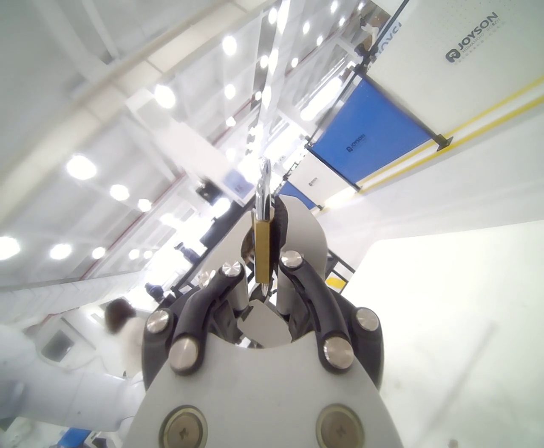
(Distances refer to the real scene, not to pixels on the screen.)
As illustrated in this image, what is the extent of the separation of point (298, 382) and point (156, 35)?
667.1 centimetres

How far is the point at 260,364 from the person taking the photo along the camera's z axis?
0.219ft

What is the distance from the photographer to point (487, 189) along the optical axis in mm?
1257

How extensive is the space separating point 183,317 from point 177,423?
0.035 meters

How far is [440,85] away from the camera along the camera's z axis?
1723mm

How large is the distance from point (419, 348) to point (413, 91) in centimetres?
244.0

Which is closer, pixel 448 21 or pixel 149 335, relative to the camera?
pixel 149 335

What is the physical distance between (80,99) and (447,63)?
19.721 ft

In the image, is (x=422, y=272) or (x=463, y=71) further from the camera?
(x=463, y=71)

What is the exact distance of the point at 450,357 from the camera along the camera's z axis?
27.0 centimetres

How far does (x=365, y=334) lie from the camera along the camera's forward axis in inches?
3.03

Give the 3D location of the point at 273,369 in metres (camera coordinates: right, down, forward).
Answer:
(0.002, 0.050, 0.065)

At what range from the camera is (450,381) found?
0.247 meters

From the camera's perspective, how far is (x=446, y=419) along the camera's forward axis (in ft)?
0.721

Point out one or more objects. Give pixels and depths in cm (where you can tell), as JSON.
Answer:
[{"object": "silver shackle", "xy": [263, 191], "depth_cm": 11.1}, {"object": "lock", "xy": [262, 255]}, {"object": "key", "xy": [263, 292]}]

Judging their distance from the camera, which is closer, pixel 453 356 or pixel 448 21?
pixel 453 356

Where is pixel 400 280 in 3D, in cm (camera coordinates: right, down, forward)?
(31.9, 15.0, 47.2)

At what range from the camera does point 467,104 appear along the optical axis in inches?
66.07
